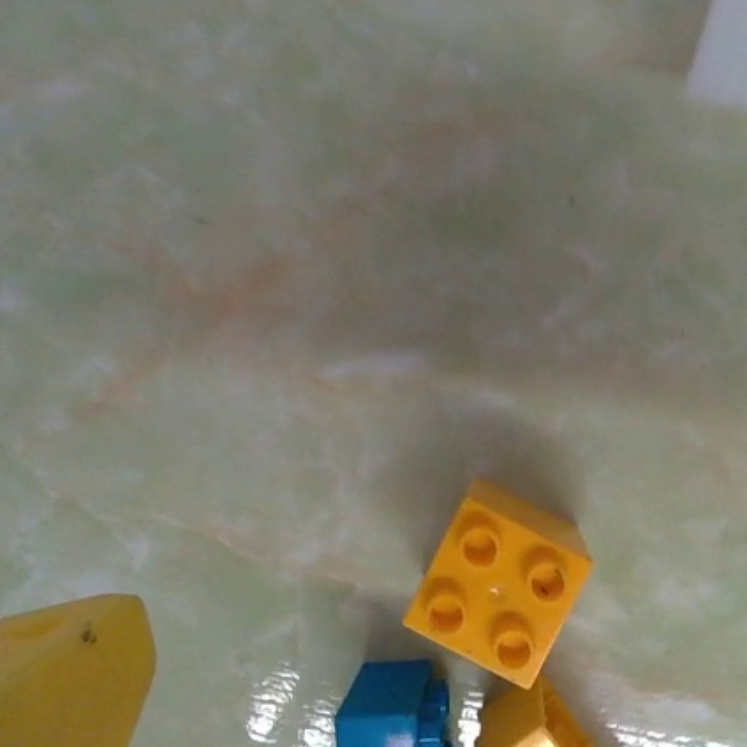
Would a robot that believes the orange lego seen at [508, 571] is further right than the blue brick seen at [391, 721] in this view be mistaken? no
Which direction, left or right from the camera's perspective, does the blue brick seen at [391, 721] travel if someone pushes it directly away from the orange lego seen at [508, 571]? left
